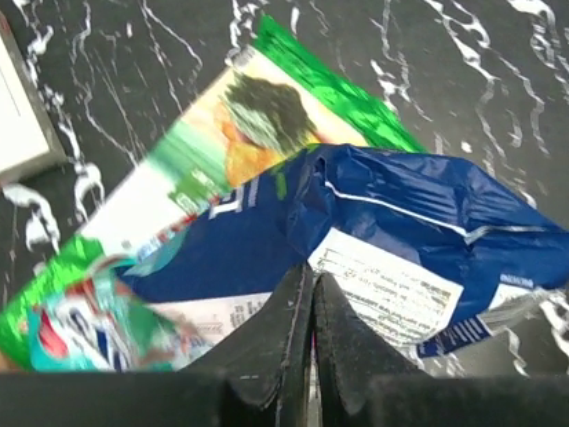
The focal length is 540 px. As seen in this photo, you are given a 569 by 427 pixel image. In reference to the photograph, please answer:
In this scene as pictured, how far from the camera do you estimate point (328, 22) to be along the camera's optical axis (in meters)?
0.39

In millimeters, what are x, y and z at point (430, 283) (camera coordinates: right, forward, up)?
(41, 150, -20)

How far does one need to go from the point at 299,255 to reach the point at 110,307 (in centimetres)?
20.7

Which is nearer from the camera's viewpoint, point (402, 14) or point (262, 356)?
point (262, 356)

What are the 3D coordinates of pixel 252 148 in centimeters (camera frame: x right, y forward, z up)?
(-2.0, 36.0, 4.3)

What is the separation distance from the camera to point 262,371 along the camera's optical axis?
79mm

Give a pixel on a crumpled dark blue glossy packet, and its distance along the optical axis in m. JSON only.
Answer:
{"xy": [440, 223], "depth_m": 0.147}

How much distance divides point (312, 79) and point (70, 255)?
0.642 feet

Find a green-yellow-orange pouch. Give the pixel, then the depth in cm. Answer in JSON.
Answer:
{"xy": [240, 127], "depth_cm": 36.1}

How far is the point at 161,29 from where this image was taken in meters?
0.39

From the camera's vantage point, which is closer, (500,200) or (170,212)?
(500,200)

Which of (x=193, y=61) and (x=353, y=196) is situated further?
(x=193, y=61)

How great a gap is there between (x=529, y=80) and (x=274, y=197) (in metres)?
0.30

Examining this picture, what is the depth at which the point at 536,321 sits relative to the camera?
1.221ft

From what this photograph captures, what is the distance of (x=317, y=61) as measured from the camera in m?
0.36

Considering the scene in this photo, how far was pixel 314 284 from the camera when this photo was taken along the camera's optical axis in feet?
0.43

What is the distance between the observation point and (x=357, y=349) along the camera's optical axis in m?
0.09

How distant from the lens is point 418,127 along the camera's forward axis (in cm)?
38.3

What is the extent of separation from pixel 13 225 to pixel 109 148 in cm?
8.2
